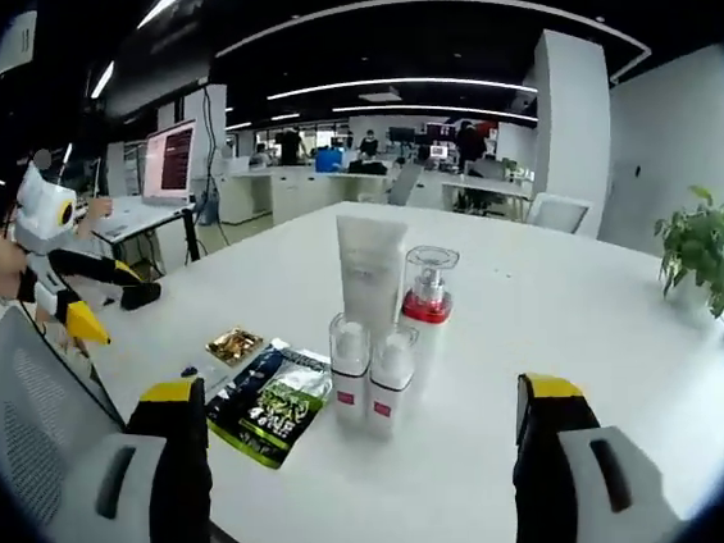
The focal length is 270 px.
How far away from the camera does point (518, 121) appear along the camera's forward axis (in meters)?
4.41

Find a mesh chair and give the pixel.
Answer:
(32, 401)

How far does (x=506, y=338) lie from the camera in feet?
1.16

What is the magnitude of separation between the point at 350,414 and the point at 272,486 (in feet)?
0.33

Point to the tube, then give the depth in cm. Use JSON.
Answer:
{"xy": [372, 264], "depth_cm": 22.0}

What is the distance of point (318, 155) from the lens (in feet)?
9.19

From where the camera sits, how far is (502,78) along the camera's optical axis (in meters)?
3.34

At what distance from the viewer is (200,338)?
1.143 ft

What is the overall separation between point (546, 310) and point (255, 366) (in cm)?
48.2

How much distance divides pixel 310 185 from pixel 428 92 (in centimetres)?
379.2

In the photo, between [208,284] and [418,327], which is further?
[208,284]

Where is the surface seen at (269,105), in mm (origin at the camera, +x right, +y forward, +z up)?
(-1963, 4724, 3501)

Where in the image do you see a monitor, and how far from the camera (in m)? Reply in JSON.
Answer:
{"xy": [167, 158], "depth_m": 0.607}

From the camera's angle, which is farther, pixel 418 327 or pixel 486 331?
pixel 486 331

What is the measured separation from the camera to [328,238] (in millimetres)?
768

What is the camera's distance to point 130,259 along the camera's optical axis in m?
1.87

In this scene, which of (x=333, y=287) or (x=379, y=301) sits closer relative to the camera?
(x=379, y=301)

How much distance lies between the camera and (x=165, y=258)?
1.75 meters

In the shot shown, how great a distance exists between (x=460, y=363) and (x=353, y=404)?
17.0 centimetres

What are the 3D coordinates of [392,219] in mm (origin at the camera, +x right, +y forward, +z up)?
(112, 967, 188)
